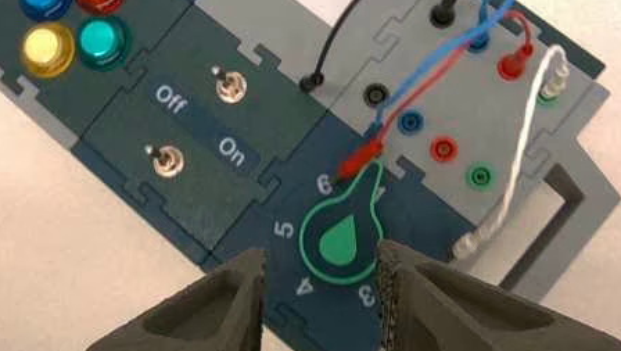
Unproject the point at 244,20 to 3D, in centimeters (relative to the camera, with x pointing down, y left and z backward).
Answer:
(-8.7, 3.7, -32.7)

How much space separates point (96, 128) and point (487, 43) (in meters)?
0.219

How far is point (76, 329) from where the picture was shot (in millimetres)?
405

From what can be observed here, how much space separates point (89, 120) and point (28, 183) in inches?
4.92

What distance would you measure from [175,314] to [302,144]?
8.97 inches

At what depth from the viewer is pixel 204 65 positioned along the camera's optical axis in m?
0.326

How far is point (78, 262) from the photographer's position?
41.0 cm

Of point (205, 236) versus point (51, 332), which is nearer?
point (205, 236)

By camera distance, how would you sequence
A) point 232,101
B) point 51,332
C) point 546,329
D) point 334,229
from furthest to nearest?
point 51,332 → point 232,101 → point 334,229 → point 546,329

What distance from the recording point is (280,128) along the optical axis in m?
0.320

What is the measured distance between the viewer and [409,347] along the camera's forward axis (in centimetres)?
12.1

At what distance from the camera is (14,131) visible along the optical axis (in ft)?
1.384

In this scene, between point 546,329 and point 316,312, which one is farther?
point 316,312

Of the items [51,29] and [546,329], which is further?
[51,29]

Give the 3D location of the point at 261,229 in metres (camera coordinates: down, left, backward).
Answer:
(0.029, 0.027, -0.315)

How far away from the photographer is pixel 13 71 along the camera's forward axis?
334mm

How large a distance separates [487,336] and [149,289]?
1.149 ft

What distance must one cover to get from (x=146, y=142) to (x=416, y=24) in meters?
0.162

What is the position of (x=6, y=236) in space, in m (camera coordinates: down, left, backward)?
(0.044, 0.219, -0.415)

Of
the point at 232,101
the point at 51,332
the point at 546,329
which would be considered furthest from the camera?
the point at 51,332

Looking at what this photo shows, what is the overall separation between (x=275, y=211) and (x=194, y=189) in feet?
0.150

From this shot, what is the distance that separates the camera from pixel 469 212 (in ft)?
1.011

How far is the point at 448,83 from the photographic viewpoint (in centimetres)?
31.6
